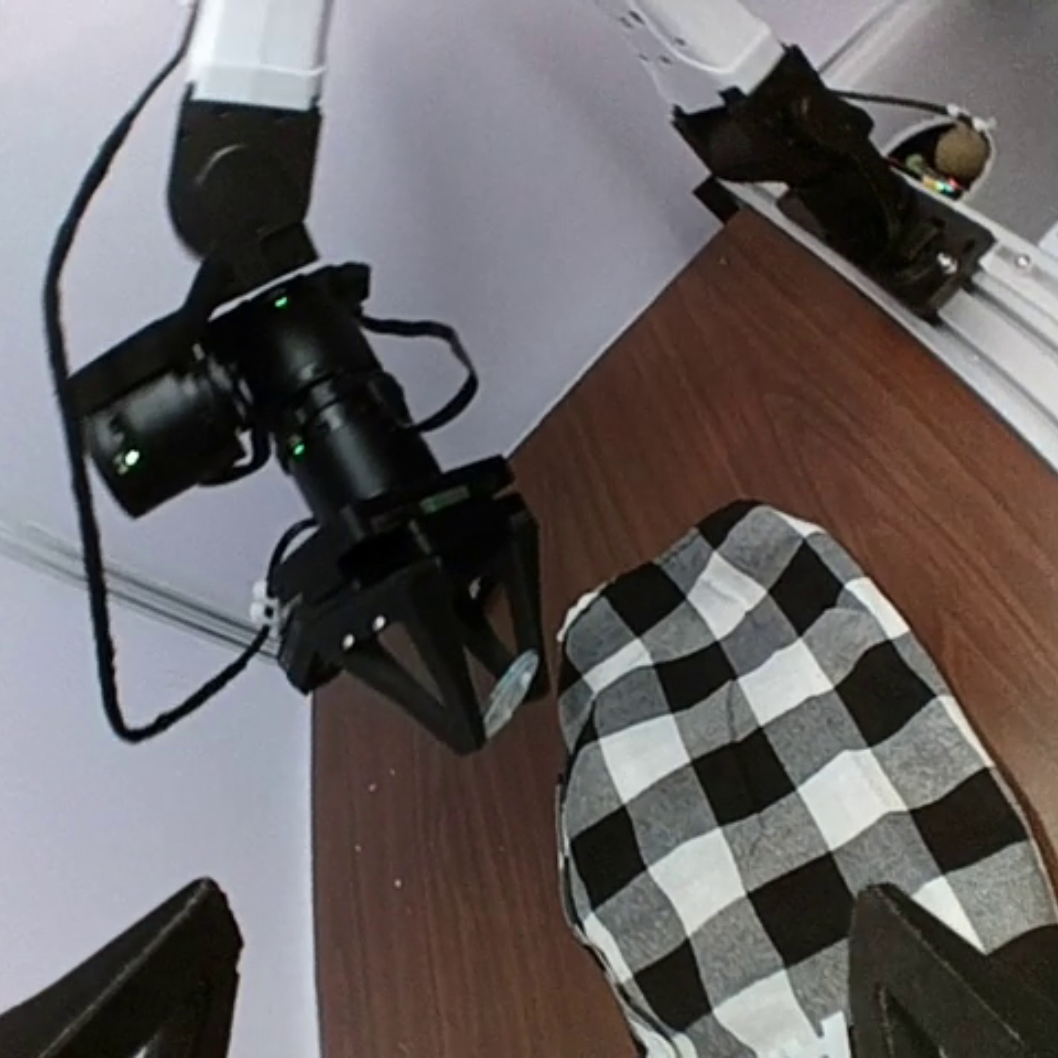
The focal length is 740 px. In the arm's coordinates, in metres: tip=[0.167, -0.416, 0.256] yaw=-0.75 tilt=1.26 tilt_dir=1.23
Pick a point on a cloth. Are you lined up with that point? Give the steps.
Cloth: pixel (776, 759)
Spot straight below the gripper: (1004, 936)
Offset right in the image ≈ -0.091 m
Offset up in the image ≈ 0.101 m
Image right, in the arm's axes = (cos(yaw), sin(yaw)) = (cos(-0.75), sin(-0.75)) = (0.732, -0.682)
Image up, in the arm's axes = (-sin(yaw), cos(yaw)) = (0.682, 0.732)
Move = offset right × image right + offset up × image up = -0.091 × (0.732, -0.682) + 0.101 × (0.682, 0.732) = (0.002, 0.136) m
Target = tip + move = (0.167, -0.416) + (0.002, 0.136) = (0.169, -0.280) m
Distance to move = √(0.002² + 0.136²) = 0.136 m
Lined up (within 0.02 m)? 0.136 ≥ 0.02, so no
